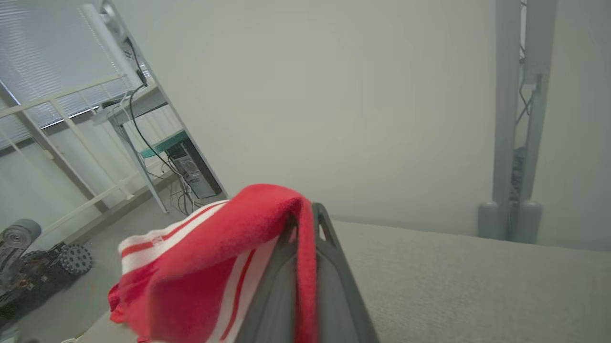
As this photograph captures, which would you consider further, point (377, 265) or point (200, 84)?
point (200, 84)

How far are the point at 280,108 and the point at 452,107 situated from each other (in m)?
0.393

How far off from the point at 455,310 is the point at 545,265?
0.125 m

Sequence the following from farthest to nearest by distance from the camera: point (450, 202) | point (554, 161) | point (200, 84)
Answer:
1. point (200, 84)
2. point (450, 202)
3. point (554, 161)

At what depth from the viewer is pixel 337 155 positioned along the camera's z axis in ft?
2.057

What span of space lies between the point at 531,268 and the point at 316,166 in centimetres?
49.7

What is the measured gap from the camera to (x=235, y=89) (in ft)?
2.173

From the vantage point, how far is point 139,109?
1.062 meters

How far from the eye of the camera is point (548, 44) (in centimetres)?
32.8

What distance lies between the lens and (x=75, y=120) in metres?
1.696

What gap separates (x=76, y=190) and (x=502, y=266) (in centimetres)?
245.1

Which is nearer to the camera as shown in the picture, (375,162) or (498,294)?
(498,294)

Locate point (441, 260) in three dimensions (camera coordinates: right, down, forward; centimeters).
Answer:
(17.8, 11.7, 30.3)

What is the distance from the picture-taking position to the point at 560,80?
0.340 metres

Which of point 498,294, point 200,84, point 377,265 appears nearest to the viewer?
point 498,294

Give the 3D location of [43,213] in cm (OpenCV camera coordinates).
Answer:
(-186.1, 30.0, 159.7)

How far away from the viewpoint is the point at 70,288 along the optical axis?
129.4cm

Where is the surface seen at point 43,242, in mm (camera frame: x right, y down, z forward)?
(-1854, 506, 1585)

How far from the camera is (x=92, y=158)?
1795 millimetres

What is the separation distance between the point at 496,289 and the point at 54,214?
2469mm

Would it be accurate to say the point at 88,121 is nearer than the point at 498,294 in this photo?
No

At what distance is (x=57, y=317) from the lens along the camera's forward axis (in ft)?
3.624

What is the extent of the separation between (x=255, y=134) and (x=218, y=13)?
1.054 feet
